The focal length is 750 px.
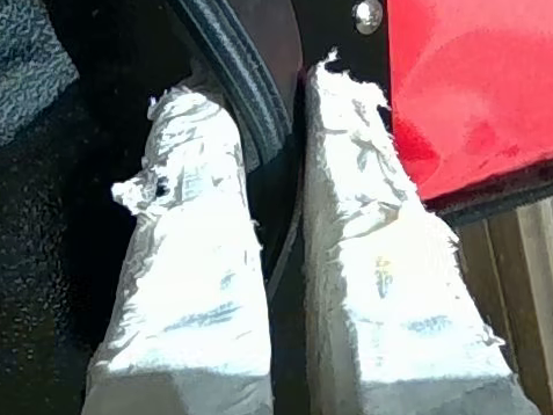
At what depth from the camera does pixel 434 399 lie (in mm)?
81

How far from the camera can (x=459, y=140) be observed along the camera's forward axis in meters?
0.287

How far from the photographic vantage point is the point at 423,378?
0.083 metres

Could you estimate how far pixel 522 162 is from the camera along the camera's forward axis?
29.4 centimetres

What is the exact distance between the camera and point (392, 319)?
0.294 feet

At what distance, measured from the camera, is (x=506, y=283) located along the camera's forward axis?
20.80 inches
